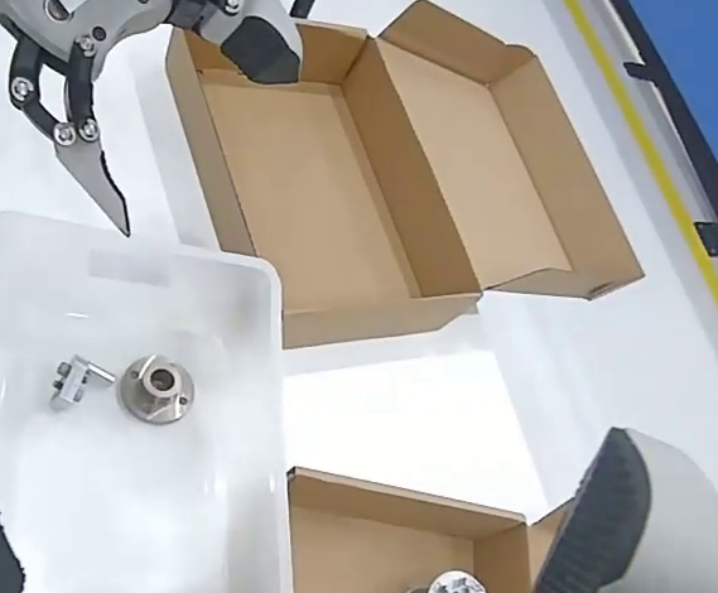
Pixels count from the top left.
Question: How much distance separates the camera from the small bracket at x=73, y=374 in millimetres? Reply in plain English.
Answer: The camera is 426 mm from the small bracket at x=73, y=374.

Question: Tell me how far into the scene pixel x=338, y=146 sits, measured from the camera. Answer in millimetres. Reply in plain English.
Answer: 703 mm.

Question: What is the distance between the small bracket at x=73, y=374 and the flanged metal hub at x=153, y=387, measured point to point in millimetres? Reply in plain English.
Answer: Around 58 mm.

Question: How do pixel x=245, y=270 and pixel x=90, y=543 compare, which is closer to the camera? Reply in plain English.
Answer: Pixel x=90, y=543.

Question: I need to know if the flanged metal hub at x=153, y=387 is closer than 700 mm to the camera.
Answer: yep

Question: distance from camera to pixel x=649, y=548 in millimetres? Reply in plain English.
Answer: Approximately 77 mm.

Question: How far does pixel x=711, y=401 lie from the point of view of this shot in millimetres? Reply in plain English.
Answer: Somewhere near 1742 mm.

